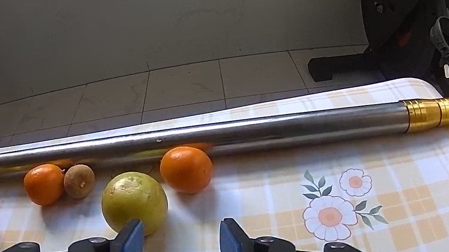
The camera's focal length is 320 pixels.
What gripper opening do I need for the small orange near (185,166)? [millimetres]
39 millimetres

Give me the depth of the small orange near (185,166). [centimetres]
23.1 centimetres

